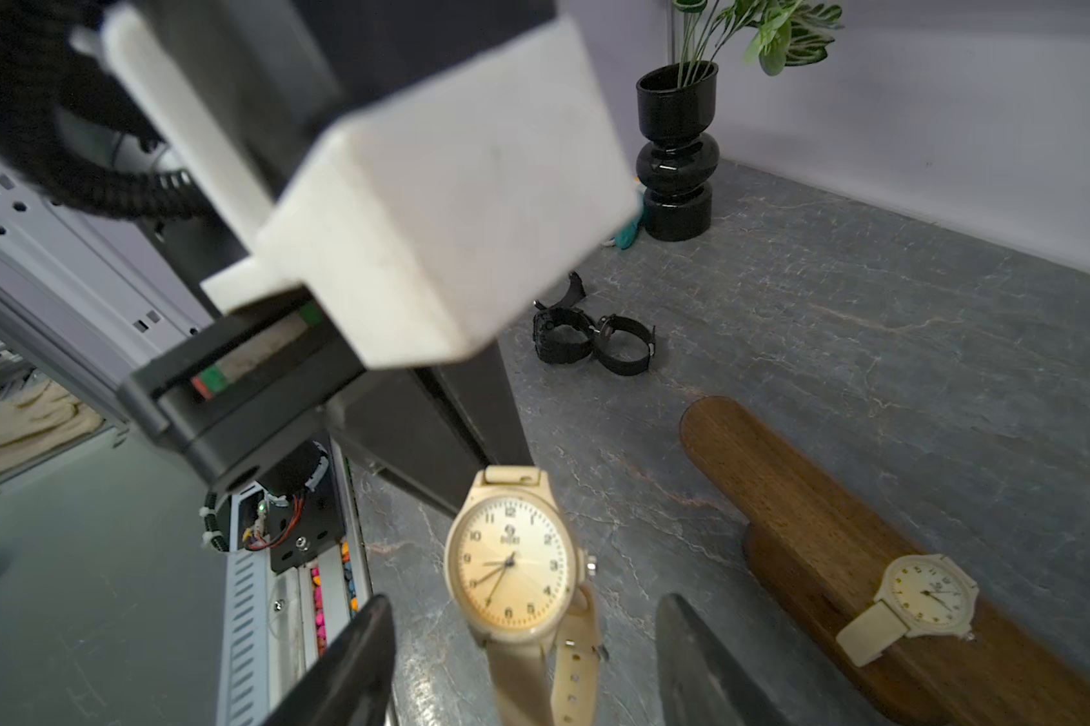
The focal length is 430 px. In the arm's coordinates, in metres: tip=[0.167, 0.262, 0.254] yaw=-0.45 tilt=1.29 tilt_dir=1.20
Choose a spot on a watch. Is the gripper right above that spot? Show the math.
Watch: pixel (928, 592)
Where the gripper would land: (523, 623)
Offset right in the picture ≈ 0.156 m
Offset up in the picture ≈ 0.049 m
Picture right, in the arm's axes = (cos(yaw), sin(yaw)) = (cos(-0.45), sin(-0.45)) = (0.900, -0.435)
Picture up, in the arm's axes = (-sin(yaw), cos(yaw)) = (0.435, 0.900)
Move = offset right · picture right + offset up · picture up = 0.156 · (0.900, -0.435) + 0.049 · (0.435, 0.900) = (0.162, -0.024) m
New position = tip + move = (0.167, 0.262) + (0.162, -0.024) = (0.329, 0.238) m
Distance to move = √(0.162² + (-0.024)²) = 0.164 m
Lined up (within 0.02 m)? 0.164 ≥ 0.02, so no
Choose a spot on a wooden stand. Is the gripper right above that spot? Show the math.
Wooden stand: pixel (795, 541)
Where the gripper would land: (523, 623)
Offset right in the picture ≈ 0.116 m
Offset up in the picture ≈ 0.084 m
Picture right, in the arm's axes = (cos(yaw), sin(yaw)) = (cos(-0.45), sin(-0.45)) = (0.900, -0.435)
Picture up, in the arm's axes = (-sin(yaw), cos(yaw)) = (0.435, 0.900)
Move = offset right · picture right + offset up · picture up = 0.116 · (0.900, -0.435) + 0.084 · (0.435, 0.900) = (0.141, 0.025) m
New position = tip + move = (0.167, 0.262) + (0.141, 0.025) = (0.308, 0.287) m
Distance to move = √(0.141² + 0.025²) = 0.143 m
Lined up (within 0.02 m)? 0.143 ≥ 0.02, so no
